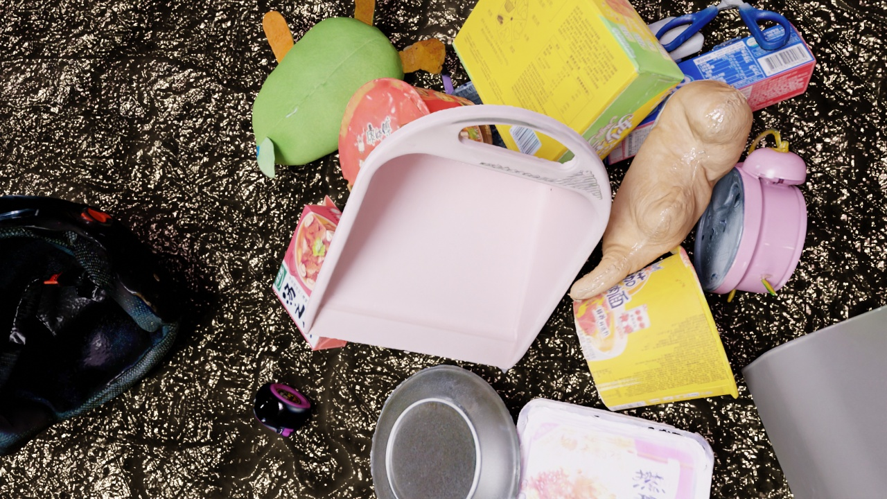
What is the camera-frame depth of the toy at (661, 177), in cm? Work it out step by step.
Edge pixels: (712, 80), (585, 299)
Physical size across the line of sight ≈ 22.8 cm
Size in the image = √((712 − 585)² + (299 − 80)²) = 253 px
Focal length ≈ 640 px
Distance = focal length × physical size / size in the image = 640 × 22.8 / 253 = 57.7 cm
